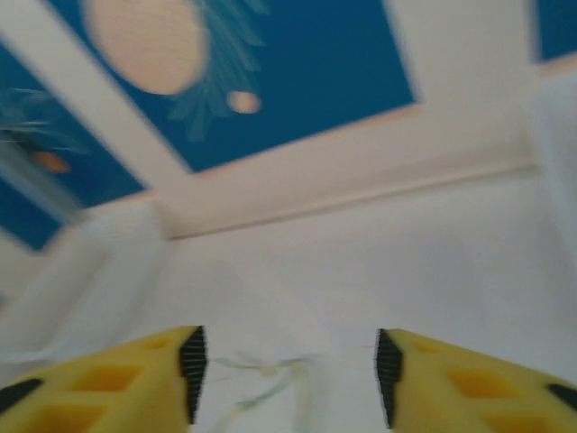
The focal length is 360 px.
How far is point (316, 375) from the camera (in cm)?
40.0
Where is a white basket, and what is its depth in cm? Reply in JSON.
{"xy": [106, 244], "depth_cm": 87.0}
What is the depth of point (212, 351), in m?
0.504
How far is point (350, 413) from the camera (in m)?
0.353
